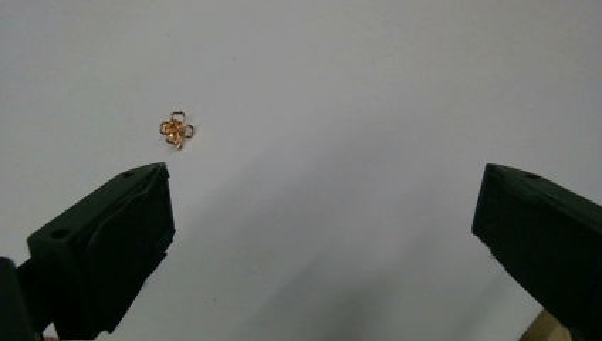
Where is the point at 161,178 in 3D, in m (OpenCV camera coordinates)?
(-0.037, 0.002, 0.082)

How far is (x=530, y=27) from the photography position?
19.4 centimetres

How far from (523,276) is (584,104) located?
146 millimetres

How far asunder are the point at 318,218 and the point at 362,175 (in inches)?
1.26

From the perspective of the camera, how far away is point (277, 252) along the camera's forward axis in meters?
0.146

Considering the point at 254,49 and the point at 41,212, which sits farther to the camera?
the point at 254,49

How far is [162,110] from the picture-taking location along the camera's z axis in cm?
19.5

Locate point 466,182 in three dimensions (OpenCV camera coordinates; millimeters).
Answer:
(82, 6, 152)

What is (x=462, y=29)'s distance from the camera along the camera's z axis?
7.85 inches

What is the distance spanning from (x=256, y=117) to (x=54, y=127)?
13.3 cm

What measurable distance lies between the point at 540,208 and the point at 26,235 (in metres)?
0.222

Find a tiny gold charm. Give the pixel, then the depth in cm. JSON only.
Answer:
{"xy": [176, 130], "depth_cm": 17.9}

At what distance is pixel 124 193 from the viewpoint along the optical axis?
0.070m

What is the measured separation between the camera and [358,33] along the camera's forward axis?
207 millimetres

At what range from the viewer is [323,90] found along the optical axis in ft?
0.616

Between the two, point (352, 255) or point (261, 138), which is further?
point (261, 138)

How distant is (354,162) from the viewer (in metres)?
0.163

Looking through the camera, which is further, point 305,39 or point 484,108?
point 305,39
